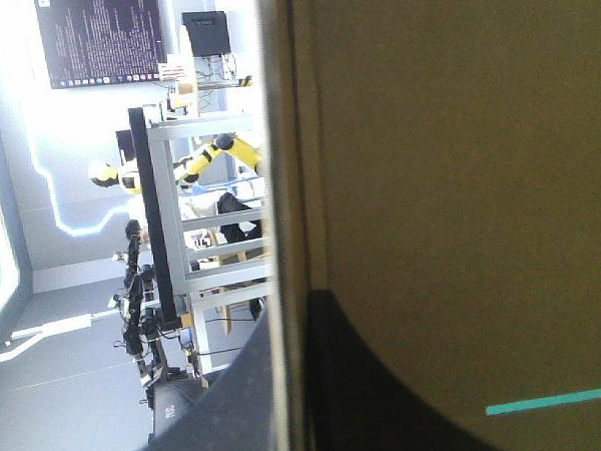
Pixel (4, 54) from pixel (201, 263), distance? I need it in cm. Approx. 298 cm.
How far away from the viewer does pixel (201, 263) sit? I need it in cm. Approx. 190 cm.
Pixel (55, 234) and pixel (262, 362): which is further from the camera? Pixel (55, 234).
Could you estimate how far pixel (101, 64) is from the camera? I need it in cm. Approx. 387 cm.
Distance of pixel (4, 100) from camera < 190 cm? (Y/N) N.
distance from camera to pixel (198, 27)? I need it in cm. Approx. 346 cm.
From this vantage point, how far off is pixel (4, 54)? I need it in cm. Approx. 372 cm.
